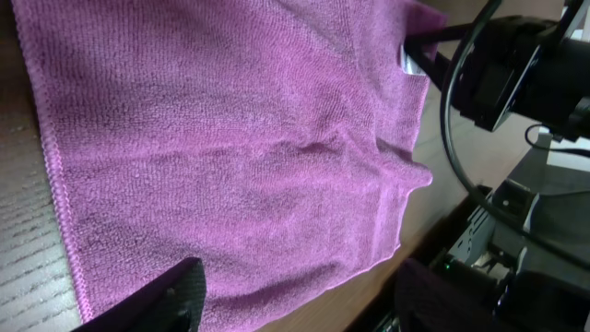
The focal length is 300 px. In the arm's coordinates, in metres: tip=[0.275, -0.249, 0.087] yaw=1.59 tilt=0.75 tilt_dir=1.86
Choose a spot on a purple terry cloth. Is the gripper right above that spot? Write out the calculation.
Purple terry cloth: pixel (230, 109)
Spot straight below the gripper: (177, 191)
Gap right in the image ≈ 0.035 m
Gap up in the image ≈ 0.042 m
Image right, in the arm's axes = (cos(yaw), sin(yaw)) = (cos(1.59), sin(1.59)) = (-0.019, 1.000)
Image up, in the arm's axes = (-sin(yaw), cos(yaw)) = (-1.000, -0.019)
Move = gap right * image right + gap up * image up = 0.035 * (-0.019, 1.000) + 0.042 * (-1.000, -0.019) = (-0.043, 0.034) m
New position = tip + move = (0.275, -0.249) + (-0.043, 0.034) = (0.232, -0.215) m
Length of the move = sqrt((-0.043)^2 + 0.034^2) = 0.055 m
Lined up (within 0.02 m)? 0.055 >= 0.02, so no
